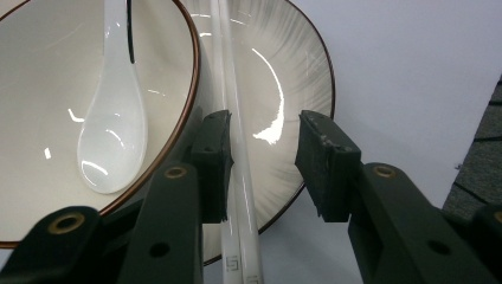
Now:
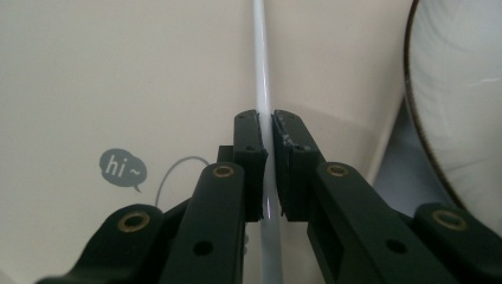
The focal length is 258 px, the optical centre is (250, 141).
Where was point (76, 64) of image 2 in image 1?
out of view
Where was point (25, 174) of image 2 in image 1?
out of view
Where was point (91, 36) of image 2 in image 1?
out of view
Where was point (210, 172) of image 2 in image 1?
on the gripper
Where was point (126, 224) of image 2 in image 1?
on the gripper
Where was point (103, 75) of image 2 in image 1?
out of view
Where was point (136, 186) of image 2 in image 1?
out of view
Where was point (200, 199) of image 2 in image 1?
on the gripper
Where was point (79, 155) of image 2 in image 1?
out of view
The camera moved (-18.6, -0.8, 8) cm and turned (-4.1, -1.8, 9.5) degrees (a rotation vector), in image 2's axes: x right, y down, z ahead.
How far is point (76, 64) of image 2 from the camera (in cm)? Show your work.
Same point in image 1: out of view, so can't triangulate
Depth ≈ 16.5 cm
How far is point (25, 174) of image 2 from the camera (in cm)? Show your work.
Same point in image 1: out of view, so can't triangulate
Depth ≈ 15.0 cm
